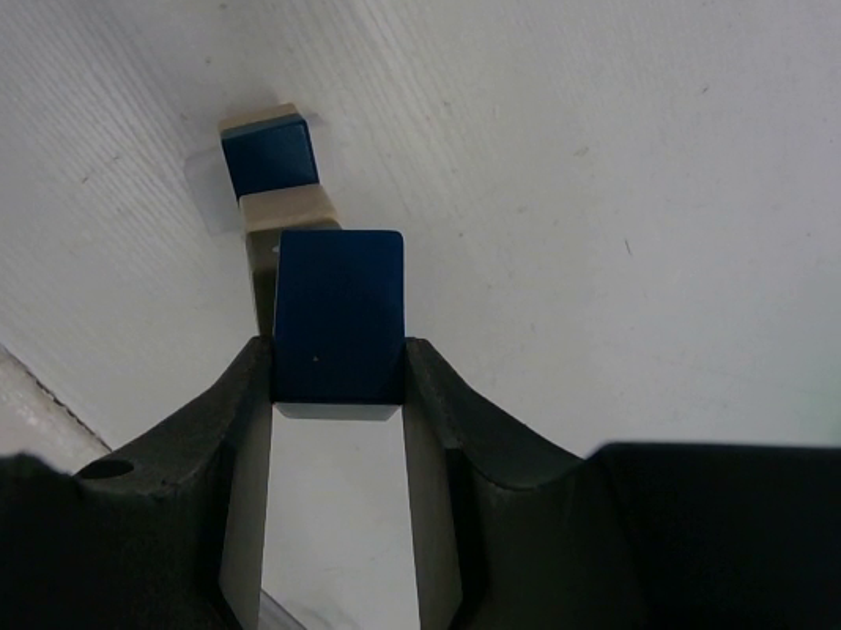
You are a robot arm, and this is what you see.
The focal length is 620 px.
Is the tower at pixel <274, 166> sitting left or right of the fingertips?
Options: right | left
left
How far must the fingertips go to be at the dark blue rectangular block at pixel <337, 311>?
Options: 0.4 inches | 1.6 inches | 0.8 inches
0.4 inches
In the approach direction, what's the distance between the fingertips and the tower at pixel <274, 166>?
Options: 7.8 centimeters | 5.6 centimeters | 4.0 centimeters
7.8 centimeters
